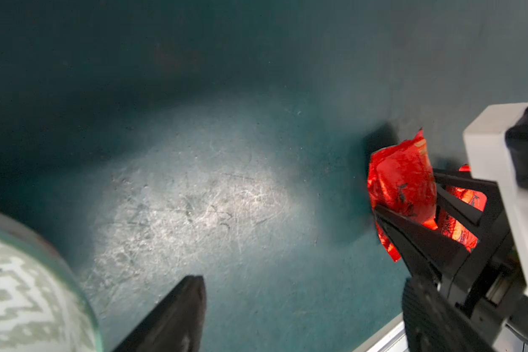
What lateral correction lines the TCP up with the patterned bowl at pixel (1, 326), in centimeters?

The left/right displacement of the patterned bowl relative to the tool tip is 11.6 cm left.

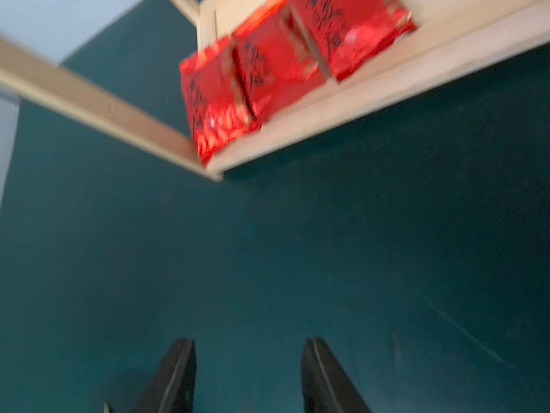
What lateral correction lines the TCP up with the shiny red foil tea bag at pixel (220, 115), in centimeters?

The left/right displacement of the shiny red foil tea bag at pixel (220, 115) relative to the tool tip is 1.5 cm left.

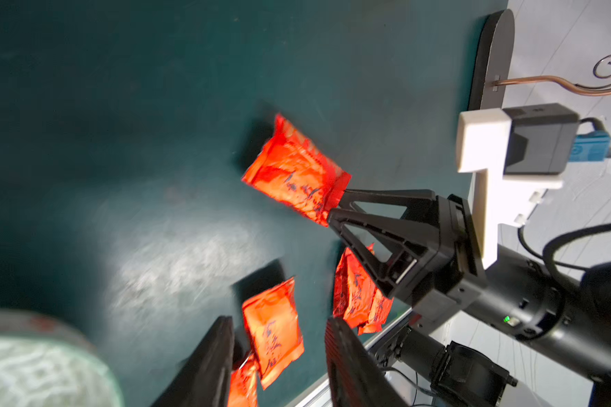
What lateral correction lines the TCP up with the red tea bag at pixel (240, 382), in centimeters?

The left/right displacement of the red tea bag at pixel (240, 382) relative to the tool tip is 3.4 cm left.

